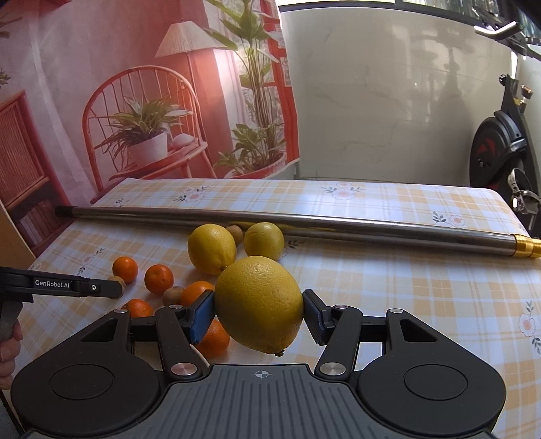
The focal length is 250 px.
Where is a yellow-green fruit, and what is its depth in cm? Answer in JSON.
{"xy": [258, 299], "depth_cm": 12.0}
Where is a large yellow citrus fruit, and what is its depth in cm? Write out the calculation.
Position in the image: (263, 238)
Endpoints: (244, 236), (284, 243)
Size in the image = √((284 − 244)² + (243 − 236)²) = 41 px
Physical size ≈ 4.4 cm
Distance = focal length × physical size ÷ size in the image = 250 × 4.4 ÷ 41 = 26.8 cm
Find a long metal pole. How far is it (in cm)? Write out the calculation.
Position in the image: (307, 226)
Endpoints: (298, 236), (300, 214)
Size in the image = √((300 − 298)² + (236 − 214)²) = 22 px
Physical size ≈ 2.6 cm
Distance = focal length × physical size ÷ size in the image = 250 × 2.6 ÷ 22 = 29.5 cm
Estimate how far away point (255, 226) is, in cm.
28.0
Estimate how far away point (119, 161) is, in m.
0.688
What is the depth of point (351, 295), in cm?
23.6
